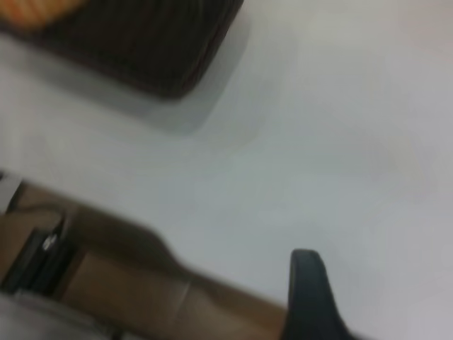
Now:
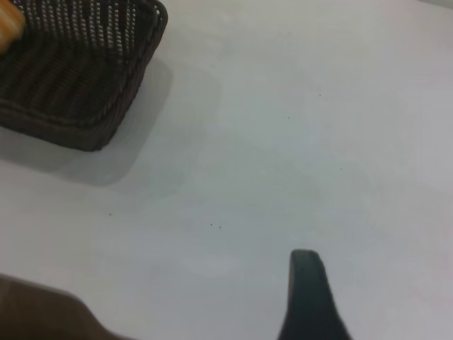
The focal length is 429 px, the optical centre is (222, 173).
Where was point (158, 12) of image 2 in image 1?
out of view
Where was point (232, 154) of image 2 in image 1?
[307, 111]
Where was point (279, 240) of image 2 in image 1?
[344, 204]
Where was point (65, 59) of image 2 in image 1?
[151, 0]
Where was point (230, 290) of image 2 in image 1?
[291, 245]
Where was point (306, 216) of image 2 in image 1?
[375, 183]
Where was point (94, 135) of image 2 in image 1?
[177, 94]
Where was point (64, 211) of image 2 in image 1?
[146, 156]
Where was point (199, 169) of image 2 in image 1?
[273, 126]
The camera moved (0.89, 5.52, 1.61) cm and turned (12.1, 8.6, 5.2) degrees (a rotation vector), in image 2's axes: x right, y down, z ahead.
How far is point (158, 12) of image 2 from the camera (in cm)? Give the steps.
Same point in image 1: out of view, so can't triangulate
Depth ≈ 47.6 cm
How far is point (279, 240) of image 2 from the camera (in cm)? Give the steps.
Same point in image 1: (344, 204)
Lens distortion: small
Without the rotation = (344, 204) rotated by (-12.1, -8.6, -5.2) degrees = (286, 287)
Shift in y = 287 − 240 = 47 px
Pixels from centre = 287 − 173 = 114 px
Depth = (focal length × move down − pixels from centre × move ahead) ÷ shift = (429 × 5.52 − 114 × 1.61) ÷ 47 = (2368.08 − 183.54) ÷ 47 = 2184.54 ÷ 47 = 46.5 cm
